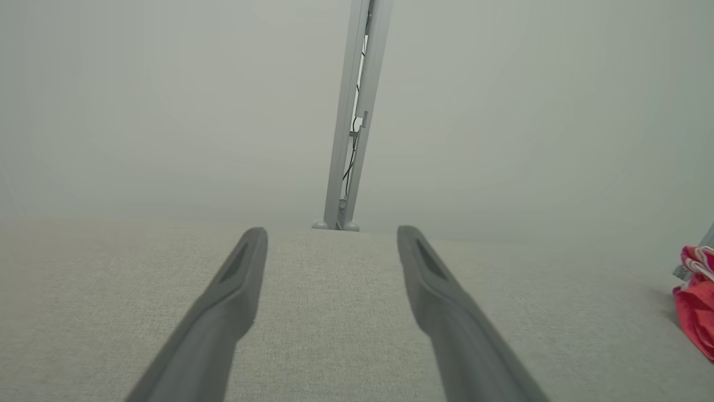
Q: Give me the depth of the point at (629,49).
A: 67 cm.
Q: I want the one farther from the camera, the point at (527,79) or the point at (599,171).
A: The point at (599,171).
Q: What's the depth to the point at (589,23)?
A: 64 cm.
Q: what is distance between the point at (589,23) and the point at (565,40)
A: 6 cm.
Q: Any idea how far the point at (192,14) is from the point at (599,171)?
A: 93 cm.
Q: Which is farther from the spot the photo was taken from, the point at (192,14) or the point at (6,304)?
A: The point at (192,14).
Q: Let me know the depth of the point at (565,40).
A: 65 cm.
Q: what is distance between the point at (6,304) and the point at (629,49)
A: 103 cm.
